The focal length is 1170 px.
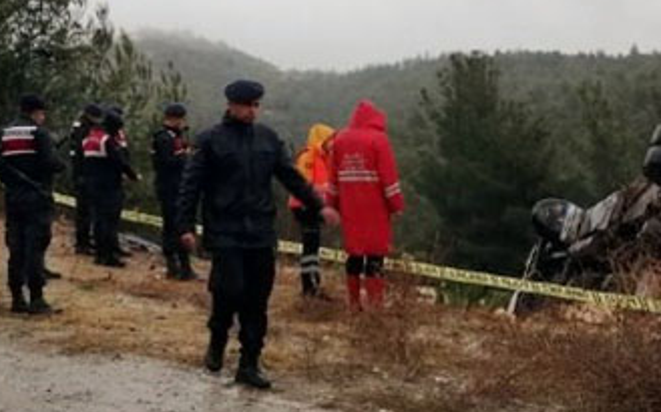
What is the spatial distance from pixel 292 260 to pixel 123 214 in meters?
3.36

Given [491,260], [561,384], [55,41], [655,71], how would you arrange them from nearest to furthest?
1. [561,384]
2. [55,41]
3. [491,260]
4. [655,71]

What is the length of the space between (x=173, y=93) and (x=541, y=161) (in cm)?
1737

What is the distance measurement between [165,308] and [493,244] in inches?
980

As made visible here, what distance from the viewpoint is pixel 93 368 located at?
276 inches

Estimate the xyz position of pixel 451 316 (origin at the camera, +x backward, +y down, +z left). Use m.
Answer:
(-9.41, 0.89, -0.97)

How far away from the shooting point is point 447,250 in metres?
10.8

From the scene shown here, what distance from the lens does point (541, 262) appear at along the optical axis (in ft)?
41.8

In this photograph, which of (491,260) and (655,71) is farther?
(655,71)

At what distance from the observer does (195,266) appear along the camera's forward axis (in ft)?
42.9

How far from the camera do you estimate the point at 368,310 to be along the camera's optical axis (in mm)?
8689

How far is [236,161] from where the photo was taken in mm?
6837

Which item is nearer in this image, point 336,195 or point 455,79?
point 336,195

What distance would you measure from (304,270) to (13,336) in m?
3.11

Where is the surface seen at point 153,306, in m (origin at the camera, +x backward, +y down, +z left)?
(-9.75, 0.84, 1.48)

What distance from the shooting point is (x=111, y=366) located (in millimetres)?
7106

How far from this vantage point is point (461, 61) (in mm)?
35982

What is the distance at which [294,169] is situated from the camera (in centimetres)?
707

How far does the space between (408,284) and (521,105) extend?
1061 inches

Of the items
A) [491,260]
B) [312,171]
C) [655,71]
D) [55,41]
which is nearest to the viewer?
[312,171]

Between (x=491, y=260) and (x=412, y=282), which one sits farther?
(x=491, y=260)

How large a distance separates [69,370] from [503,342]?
2.74m

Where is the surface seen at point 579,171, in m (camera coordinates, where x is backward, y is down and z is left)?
(-36.03, -1.05, -7.66)
